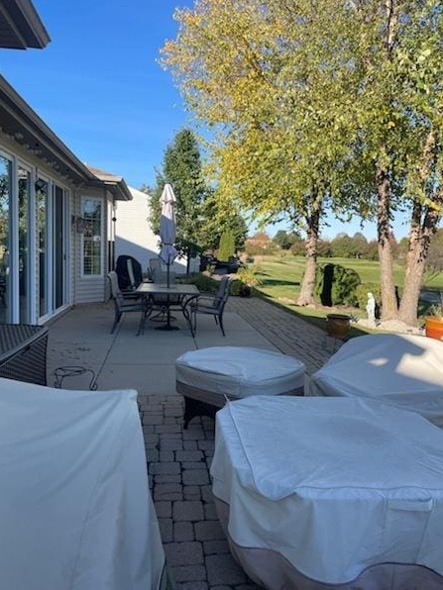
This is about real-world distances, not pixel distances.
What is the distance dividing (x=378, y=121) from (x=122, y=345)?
6025mm

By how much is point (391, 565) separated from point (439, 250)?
697 inches

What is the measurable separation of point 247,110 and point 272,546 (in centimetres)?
1163

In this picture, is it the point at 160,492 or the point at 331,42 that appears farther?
the point at 331,42

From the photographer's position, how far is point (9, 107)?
5179 mm

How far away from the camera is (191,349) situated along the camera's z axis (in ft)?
23.2

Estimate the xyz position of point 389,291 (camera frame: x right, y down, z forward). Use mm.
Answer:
(3973, -81, 11676)

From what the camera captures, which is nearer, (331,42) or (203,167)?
(331,42)

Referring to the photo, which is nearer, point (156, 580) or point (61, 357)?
point (156, 580)

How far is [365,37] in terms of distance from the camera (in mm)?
9266

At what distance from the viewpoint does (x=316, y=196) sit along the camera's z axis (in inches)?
526

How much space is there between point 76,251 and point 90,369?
624 centimetres

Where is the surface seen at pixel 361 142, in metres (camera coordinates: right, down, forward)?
(2.89, -3.16, 10.25)

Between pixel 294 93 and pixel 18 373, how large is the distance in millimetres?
8409

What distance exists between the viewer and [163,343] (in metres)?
7.61

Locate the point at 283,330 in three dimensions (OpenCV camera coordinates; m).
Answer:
(1.17, 0.66, 9.30)

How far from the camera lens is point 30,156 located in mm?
7543

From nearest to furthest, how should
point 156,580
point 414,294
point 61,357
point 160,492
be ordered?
1. point 156,580
2. point 160,492
3. point 61,357
4. point 414,294

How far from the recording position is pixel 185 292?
8379 millimetres

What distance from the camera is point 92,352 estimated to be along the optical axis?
6.66 m

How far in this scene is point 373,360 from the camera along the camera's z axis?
392 cm

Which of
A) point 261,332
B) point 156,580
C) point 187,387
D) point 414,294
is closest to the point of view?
point 156,580

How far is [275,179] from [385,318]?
4.11 m
